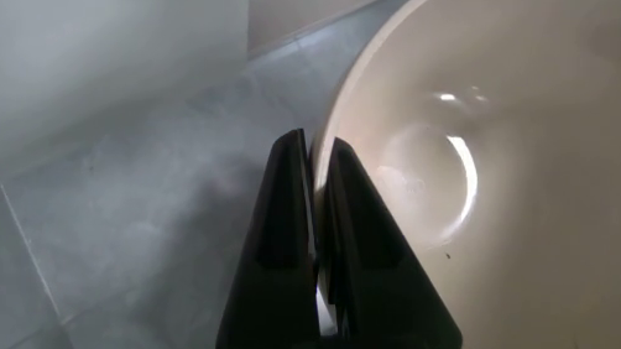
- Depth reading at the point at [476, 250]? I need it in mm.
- The picture puts the point at [476, 250] at a depth of 180 mm.
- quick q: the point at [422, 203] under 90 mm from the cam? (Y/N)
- N
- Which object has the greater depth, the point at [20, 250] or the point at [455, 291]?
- Between the point at [20, 250] and the point at [455, 291], the greater distance from the camera belongs to the point at [20, 250].
